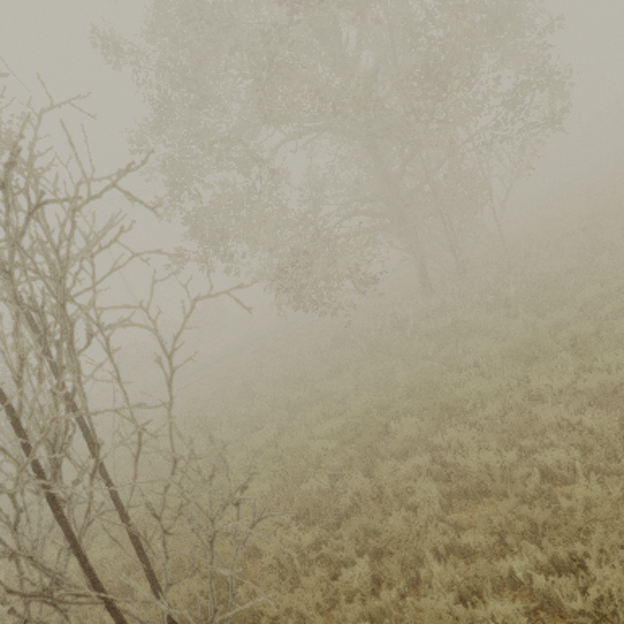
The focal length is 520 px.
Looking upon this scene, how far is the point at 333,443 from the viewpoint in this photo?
332 inches

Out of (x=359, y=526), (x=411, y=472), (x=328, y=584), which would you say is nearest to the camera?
(x=328, y=584)

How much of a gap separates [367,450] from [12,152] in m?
6.21

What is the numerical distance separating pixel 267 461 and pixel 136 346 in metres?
25.6

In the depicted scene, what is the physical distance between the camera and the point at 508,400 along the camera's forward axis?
319 inches

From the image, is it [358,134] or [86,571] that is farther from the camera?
[358,134]

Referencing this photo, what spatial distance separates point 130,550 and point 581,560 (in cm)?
589

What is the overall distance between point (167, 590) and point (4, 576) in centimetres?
723

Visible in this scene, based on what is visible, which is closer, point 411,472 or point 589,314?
point 411,472

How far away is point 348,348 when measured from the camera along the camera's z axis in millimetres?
14577

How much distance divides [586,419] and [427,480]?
2.08 m

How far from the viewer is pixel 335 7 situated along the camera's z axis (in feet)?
40.7

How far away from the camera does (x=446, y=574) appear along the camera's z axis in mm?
4805

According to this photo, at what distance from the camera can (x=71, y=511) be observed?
157 inches

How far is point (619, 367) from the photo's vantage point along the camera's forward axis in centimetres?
778

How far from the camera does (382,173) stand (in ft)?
60.0

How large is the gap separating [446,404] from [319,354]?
783 cm

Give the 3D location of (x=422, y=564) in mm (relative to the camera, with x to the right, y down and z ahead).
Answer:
(1184, 2758, 5465)

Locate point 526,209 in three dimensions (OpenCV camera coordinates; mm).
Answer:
(10723, -4922, 29642)

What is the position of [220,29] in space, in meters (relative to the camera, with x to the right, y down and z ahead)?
(-2.67, -7.63, 15.44)

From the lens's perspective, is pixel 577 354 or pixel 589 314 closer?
pixel 577 354

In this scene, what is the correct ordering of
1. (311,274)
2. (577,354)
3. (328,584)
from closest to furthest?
(328,584), (577,354), (311,274)

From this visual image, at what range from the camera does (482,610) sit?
4.23 metres
